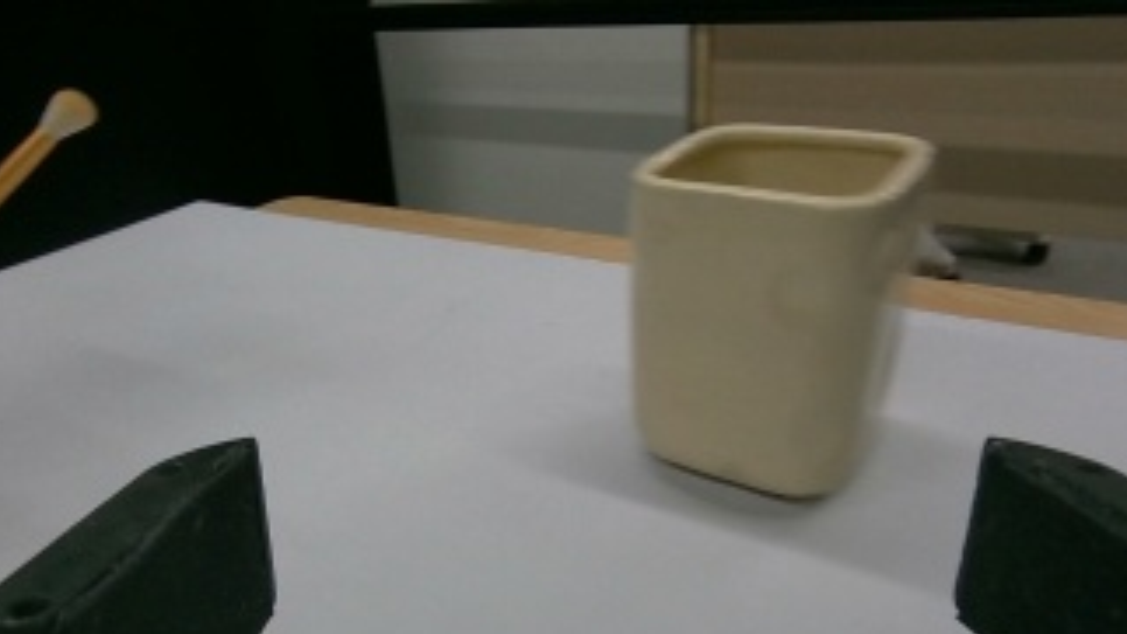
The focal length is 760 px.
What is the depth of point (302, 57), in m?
1.49
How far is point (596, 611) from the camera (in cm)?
23.1
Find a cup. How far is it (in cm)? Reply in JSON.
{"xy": [775, 204], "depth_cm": 21.0}
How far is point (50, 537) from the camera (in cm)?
28.0
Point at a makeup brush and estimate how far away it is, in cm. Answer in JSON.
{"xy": [68, 117], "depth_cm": 26.3}
